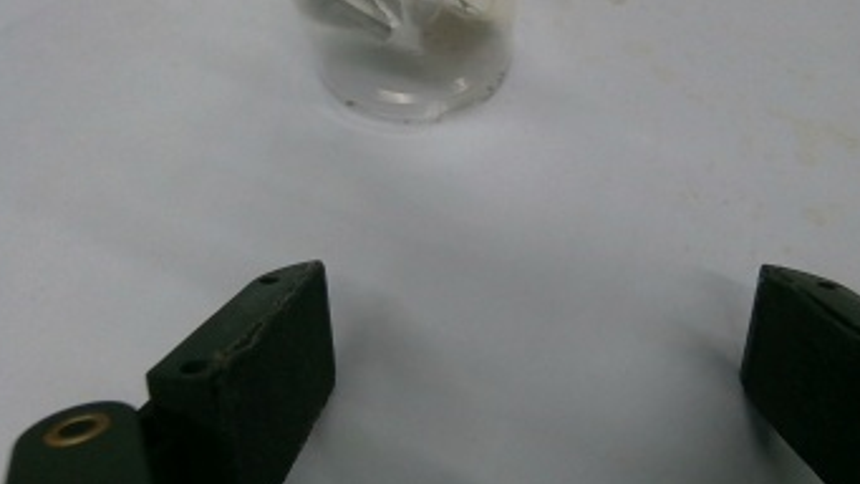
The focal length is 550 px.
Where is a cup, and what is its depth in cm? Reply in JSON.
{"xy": [417, 36], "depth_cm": 13.3}
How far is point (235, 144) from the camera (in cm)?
12.8
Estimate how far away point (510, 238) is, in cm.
11.7
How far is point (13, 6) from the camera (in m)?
0.150
